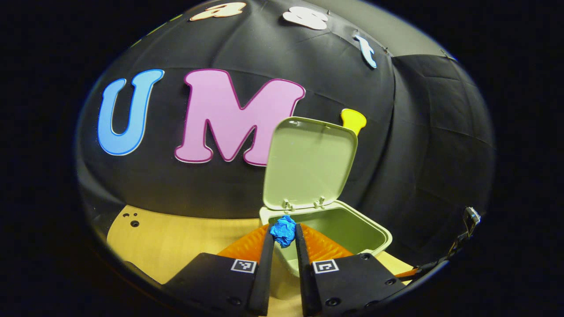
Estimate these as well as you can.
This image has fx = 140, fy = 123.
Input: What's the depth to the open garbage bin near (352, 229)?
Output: 25.5 centimeters
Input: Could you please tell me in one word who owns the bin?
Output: Unknown
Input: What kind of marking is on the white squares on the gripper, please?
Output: Black-and-white square marker pattern
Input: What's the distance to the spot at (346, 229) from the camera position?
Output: 27.0 centimeters
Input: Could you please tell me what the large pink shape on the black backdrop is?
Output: It is a letter M.
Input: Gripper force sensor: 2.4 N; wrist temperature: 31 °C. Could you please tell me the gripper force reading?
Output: 2.4 N
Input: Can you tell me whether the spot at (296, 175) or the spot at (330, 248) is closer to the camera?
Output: the spot at (330, 248)
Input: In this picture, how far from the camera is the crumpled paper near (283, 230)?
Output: 12.6 centimeters
